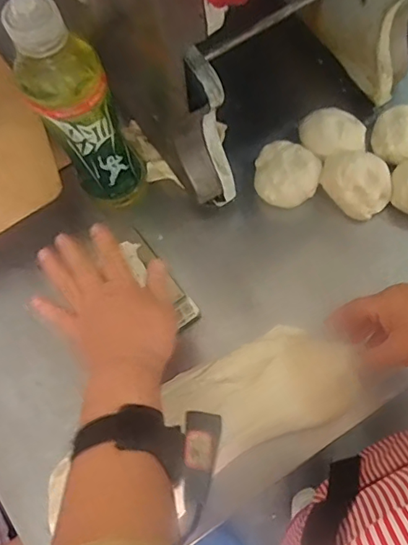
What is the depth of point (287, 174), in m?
0.541
